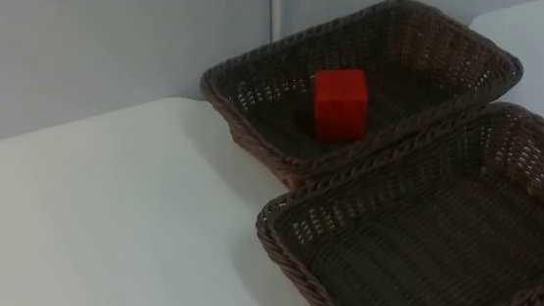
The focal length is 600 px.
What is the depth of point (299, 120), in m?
0.65
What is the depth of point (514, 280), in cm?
50.8
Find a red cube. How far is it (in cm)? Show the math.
Position in the image: (339, 88)
Edges: (340, 70), (342, 138)
Apparent span = √((342 − 340)² + (138 − 70)²) = 68 px
Real span ≈ 6.7 cm
Depth = focal length × real span ÷ apparent span = 600 × 6.7 ÷ 68 = 59.1 cm
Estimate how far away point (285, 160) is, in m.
0.53
